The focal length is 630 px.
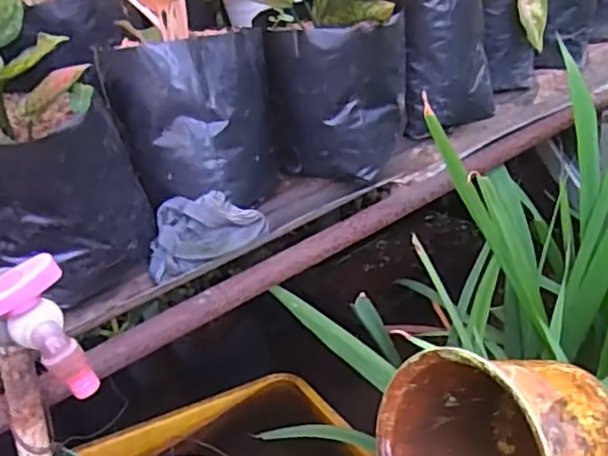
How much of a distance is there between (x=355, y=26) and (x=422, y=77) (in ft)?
0.474

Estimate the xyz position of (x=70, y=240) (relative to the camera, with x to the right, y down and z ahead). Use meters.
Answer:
(-0.189, 0.010, 0.521)

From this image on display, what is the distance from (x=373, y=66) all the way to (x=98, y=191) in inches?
11.66

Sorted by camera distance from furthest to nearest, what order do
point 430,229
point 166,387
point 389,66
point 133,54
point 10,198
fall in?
1. point 430,229
2. point 166,387
3. point 389,66
4. point 133,54
5. point 10,198

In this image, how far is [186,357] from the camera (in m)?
1.334

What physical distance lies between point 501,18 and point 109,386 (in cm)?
101.6

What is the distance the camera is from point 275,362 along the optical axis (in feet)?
4.433

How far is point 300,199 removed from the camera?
0.677 m

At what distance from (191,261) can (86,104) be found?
0.163 metres

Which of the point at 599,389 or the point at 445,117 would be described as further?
the point at 445,117

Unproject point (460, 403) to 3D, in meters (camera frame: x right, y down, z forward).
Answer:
(0.118, 0.132, 0.464)

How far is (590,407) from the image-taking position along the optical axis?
38.5cm

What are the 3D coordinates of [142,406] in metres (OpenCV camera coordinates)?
(-0.340, 0.378, 1.343)

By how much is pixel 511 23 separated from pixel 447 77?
0.501 ft

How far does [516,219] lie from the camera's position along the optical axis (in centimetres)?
74.0

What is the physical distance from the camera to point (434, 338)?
78.1 cm

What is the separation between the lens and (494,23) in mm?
799

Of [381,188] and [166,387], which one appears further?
[166,387]

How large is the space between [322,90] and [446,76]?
16.9 cm

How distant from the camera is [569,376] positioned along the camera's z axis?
16.09 inches

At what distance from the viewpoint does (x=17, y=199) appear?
499 millimetres

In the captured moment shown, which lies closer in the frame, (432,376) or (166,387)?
(432,376)

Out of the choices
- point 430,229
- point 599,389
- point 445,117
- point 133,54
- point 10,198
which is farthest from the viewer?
point 430,229
